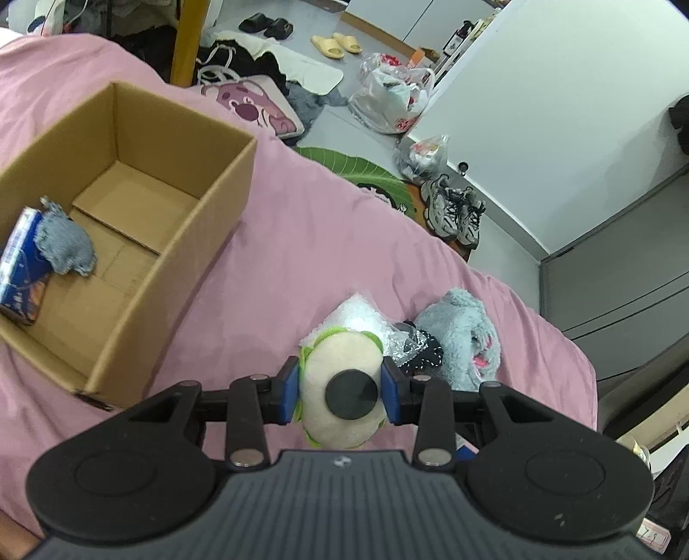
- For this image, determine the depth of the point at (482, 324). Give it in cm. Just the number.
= 26.6
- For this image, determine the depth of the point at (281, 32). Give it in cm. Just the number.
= 119.1
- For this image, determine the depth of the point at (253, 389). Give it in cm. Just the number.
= 9.2
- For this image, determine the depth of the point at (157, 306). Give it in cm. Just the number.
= 15.0
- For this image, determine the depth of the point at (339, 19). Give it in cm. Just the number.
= 163.6
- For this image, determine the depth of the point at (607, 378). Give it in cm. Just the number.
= 74.3
